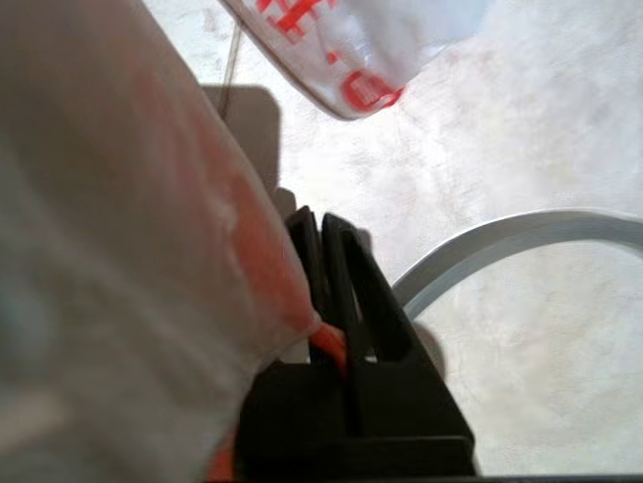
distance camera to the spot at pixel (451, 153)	213 mm
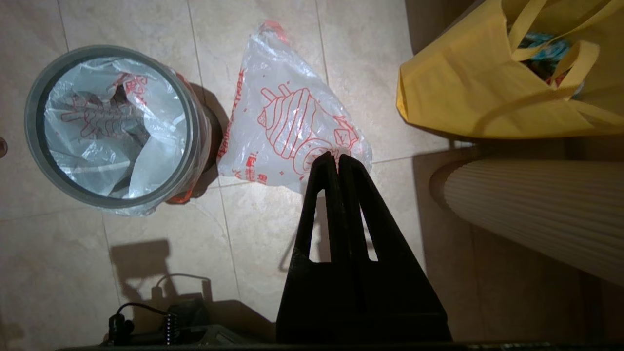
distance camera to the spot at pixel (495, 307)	795 mm
